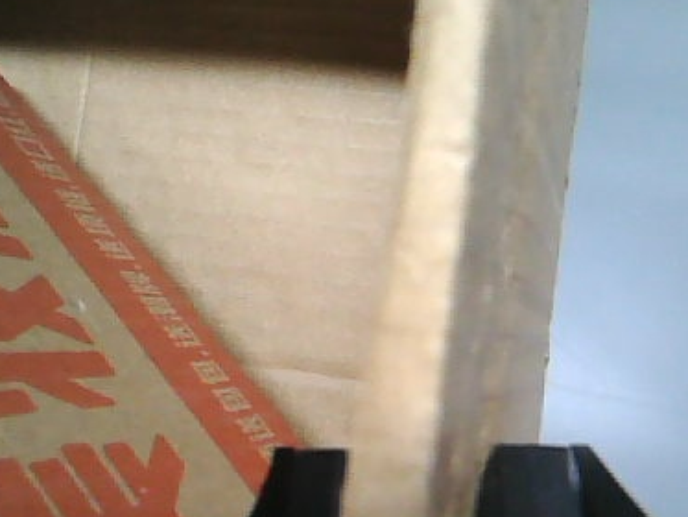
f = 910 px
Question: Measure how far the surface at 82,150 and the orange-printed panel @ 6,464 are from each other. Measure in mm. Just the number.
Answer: 146

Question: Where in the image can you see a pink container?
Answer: no pink container in this image

